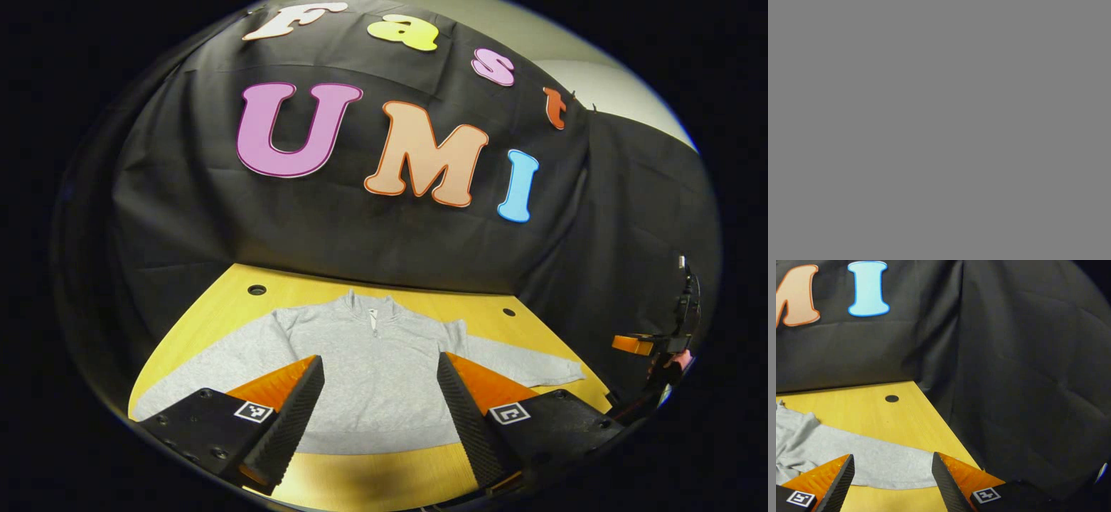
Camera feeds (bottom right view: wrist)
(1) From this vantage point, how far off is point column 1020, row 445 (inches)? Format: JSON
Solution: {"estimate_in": 29}
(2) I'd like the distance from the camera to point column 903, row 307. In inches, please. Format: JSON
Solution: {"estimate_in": 27}
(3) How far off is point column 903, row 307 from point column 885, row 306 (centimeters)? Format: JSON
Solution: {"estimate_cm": 9}
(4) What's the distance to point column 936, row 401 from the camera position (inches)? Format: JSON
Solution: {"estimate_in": 43}
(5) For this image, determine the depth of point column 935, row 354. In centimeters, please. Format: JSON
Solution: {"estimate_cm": 93}
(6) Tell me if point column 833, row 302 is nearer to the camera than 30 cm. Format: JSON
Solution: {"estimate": false}
